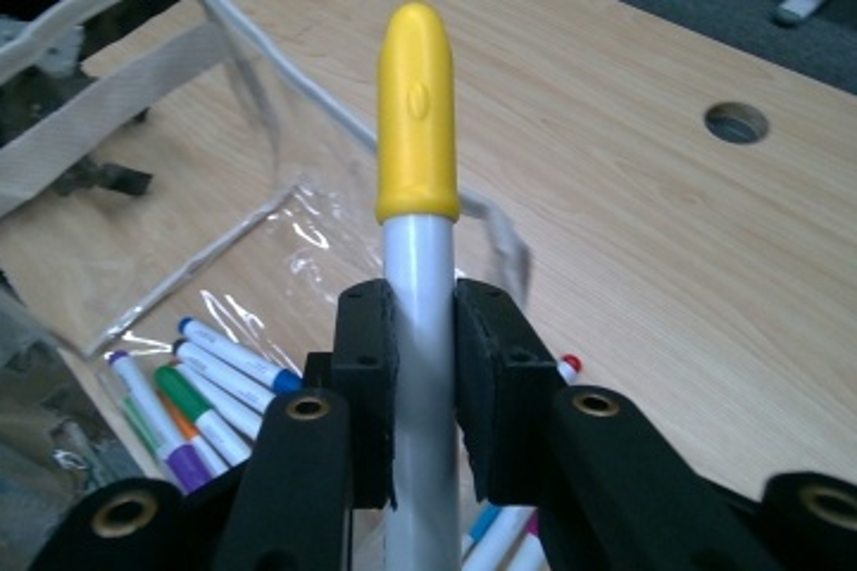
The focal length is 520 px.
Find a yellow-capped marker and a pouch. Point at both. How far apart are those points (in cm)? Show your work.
Yellow-capped marker: at (417, 179), depth ≈ 11.0 cm
Pouch: at (51, 132), depth ≈ 26.8 cm
Gap across the image ≈ 18.7 cm
Depth gap = 26.8 - 11.0 = 15.8 cm
Distance = sqrt(gap across the image^2 + depth gap^2) = sqrt(18.7^2 + 15.8^2) = 24.5 cm
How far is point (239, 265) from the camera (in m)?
0.406
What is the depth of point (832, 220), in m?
0.375
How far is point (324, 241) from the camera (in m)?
0.409
